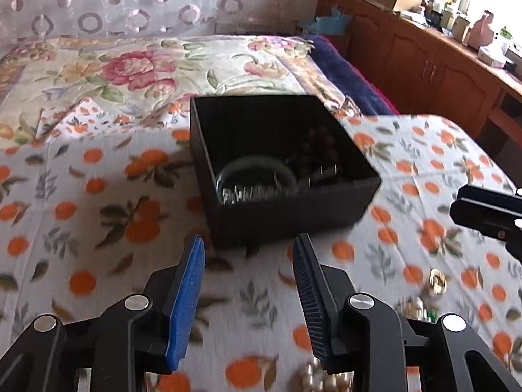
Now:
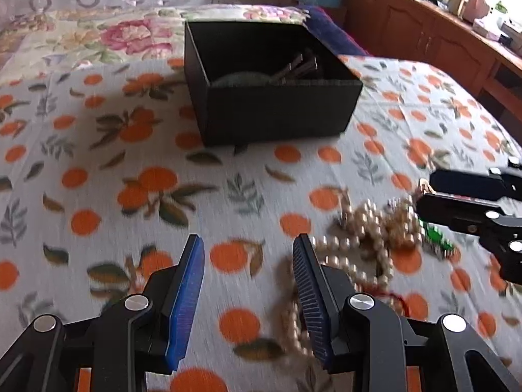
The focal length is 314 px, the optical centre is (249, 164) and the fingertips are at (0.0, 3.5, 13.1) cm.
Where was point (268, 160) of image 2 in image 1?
[281, 263]
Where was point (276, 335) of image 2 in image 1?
out of view
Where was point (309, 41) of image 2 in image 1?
[324, 117]
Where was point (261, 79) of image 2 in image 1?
[273, 179]
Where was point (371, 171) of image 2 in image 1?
[384, 265]
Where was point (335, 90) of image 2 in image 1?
[352, 192]
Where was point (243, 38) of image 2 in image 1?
[252, 117]
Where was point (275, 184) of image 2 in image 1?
[287, 292]
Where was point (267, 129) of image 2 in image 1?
[280, 232]
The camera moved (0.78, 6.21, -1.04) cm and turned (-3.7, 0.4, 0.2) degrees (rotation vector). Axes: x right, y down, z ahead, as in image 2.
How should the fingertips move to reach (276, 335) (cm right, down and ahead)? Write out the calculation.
In image 1: out of view, so can't triangulate
Estimated depth ≈ 14.7 cm
Right of the camera ≈ 1.4 cm
Down from the camera ≈ 9.0 cm
Offset = (right, down, depth) − fingertips = (1.4, 9.0, 14.7) − (0.0, 3.5, 13.1) = (1.4, 5.5, 1.6) cm
Would closing now pinch that exact spot? no
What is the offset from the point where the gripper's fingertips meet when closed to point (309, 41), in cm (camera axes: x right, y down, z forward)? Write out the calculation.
In image 1: (324, 117)
Lens distortion: too large to triangulate
Estimated depth ≈ 29.9 cm
Right of the camera ≈ 6.2 cm
Down from the camera ≈ -12.7 cm
Offset = (right, down, depth) − fingertips = (6.2, -12.7, 29.9) − (0.0, 3.5, 13.1) = (6.2, -16.2, 16.8) cm
Would closing now pinch that exact spot? no
